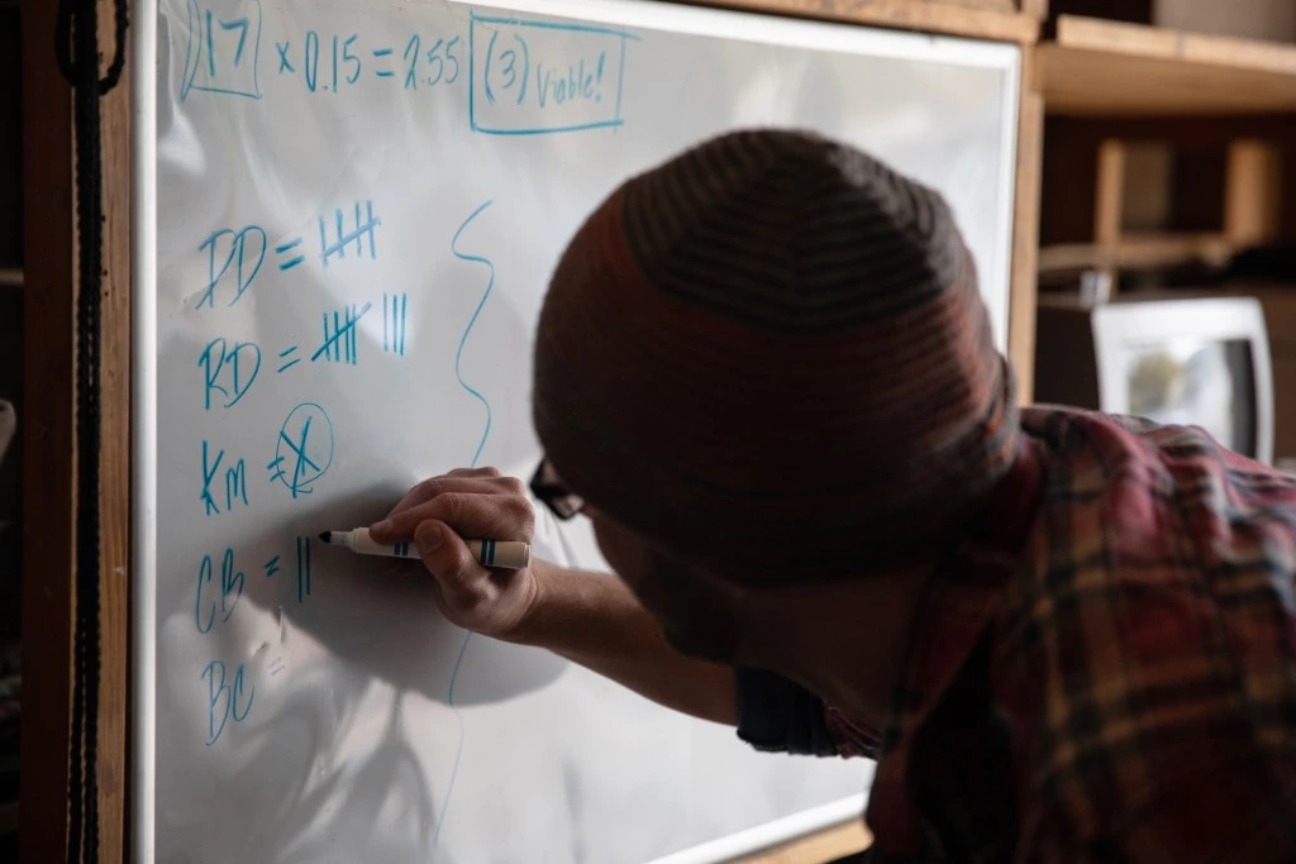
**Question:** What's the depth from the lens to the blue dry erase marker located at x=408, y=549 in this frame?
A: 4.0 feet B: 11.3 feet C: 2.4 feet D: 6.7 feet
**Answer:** A

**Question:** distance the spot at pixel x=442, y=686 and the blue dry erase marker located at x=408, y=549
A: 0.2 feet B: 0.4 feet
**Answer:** B

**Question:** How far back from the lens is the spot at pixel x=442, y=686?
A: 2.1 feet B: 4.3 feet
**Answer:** B

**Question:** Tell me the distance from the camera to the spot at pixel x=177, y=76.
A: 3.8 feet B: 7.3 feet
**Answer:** A

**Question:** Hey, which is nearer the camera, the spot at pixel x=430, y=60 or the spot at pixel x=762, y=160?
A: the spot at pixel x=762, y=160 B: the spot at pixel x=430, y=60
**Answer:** A

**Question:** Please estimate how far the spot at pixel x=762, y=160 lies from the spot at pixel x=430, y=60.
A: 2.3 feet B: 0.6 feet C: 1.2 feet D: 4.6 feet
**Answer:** C

